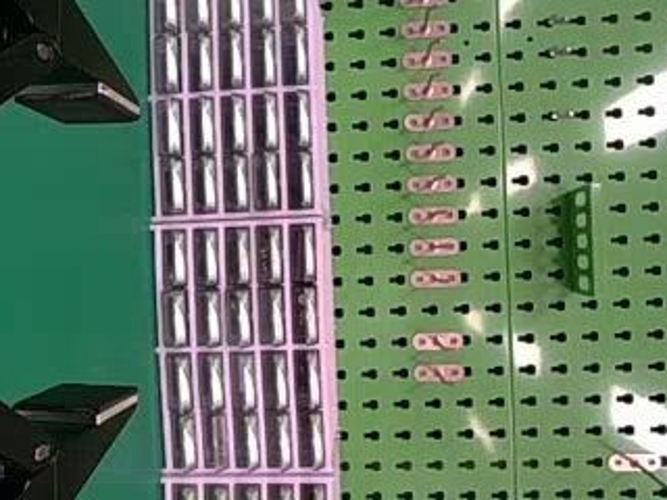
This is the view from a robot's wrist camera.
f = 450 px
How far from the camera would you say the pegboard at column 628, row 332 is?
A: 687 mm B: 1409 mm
A
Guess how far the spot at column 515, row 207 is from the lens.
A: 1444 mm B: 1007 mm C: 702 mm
C
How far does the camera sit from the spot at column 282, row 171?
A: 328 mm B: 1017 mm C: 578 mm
C
